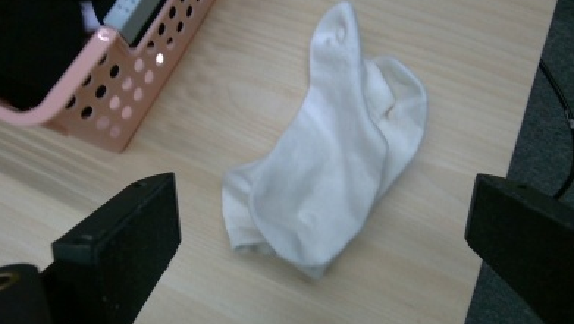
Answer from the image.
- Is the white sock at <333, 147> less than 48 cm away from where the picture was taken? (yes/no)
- yes
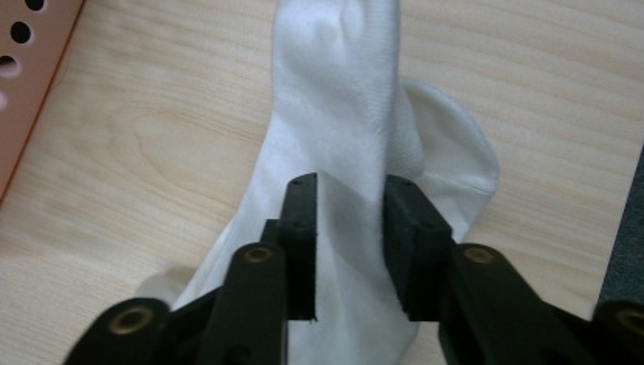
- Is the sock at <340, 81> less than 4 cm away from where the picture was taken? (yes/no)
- no
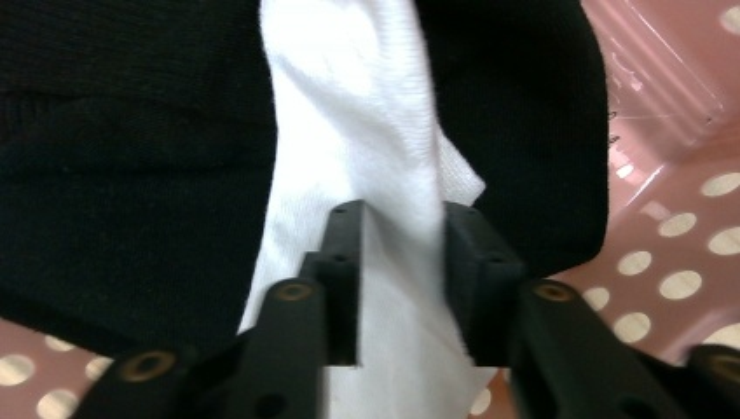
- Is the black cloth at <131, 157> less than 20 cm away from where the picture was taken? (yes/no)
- yes
